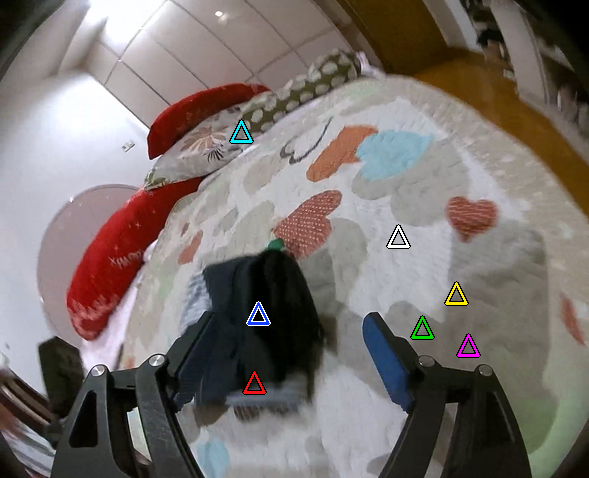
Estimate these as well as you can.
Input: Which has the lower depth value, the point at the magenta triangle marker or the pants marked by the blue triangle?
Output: point at the magenta triangle marker
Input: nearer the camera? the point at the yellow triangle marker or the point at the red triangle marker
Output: point at the yellow triangle marker
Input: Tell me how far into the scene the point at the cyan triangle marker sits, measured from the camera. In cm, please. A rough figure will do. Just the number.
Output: 71
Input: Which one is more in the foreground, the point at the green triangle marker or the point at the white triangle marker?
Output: point at the green triangle marker
